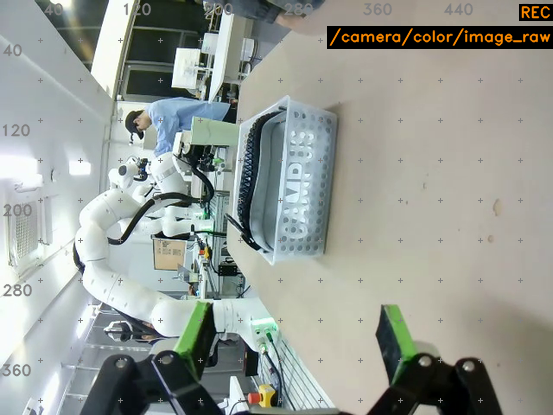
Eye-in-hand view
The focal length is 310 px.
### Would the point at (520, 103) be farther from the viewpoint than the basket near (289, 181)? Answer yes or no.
no

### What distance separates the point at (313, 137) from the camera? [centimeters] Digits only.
38.7

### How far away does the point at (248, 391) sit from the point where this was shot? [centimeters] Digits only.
109.6

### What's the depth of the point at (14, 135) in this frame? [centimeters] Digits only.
218.7

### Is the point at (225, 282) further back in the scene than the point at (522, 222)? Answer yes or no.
yes

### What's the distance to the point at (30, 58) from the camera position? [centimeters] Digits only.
214.1

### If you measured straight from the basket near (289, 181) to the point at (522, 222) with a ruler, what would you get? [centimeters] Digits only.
27.0

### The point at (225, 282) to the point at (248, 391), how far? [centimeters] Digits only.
114.6

